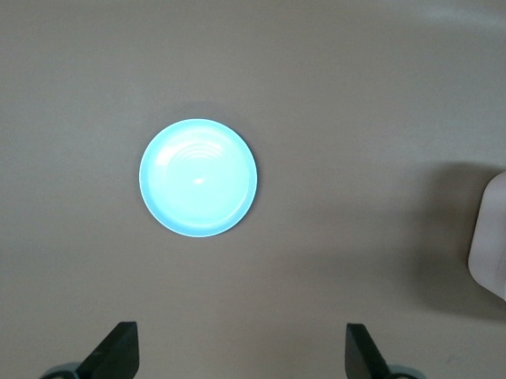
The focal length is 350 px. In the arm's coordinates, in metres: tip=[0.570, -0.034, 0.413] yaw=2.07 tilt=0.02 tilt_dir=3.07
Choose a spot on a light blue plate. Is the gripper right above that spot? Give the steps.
Light blue plate: at (197, 167)
Going straight down, the gripper lands at: (254, 230)
Gap right in the picture ≈ -0.090 m
Gap up in the picture ≈ 0.105 m
Picture right, in the arm's axes = (cos(yaw), sin(yaw)) = (cos(2.07), sin(2.07)) = (-0.479, 0.878)
Picture up, in the arm's axes = (-sin(yaw), cos(yaw)) = (-0.878, -0.479)
Move = gap right * picture right + gap up * picture up = -0.090 * (-0.479, 0.878) + 0.105 * (-0.878, -0.479) = (-0.049, -0.129) m
Goal = tip + move = (0.570, -0.034) + (-0.049, -0.129) = (0.521, -0.163) m
Length of the move = sqrt((-0.049)^2 + (-0.129)^2) = 0.138 m
Lined up (within 0.02 m)? 0.138 >= 0.02, so no
